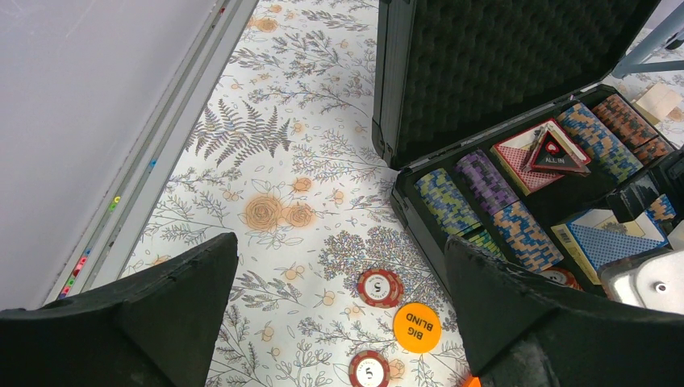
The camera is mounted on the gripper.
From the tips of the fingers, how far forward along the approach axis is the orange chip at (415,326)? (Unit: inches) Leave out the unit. 1.7
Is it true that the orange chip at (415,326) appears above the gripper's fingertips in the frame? no
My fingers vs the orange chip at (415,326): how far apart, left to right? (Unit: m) right by 0.075
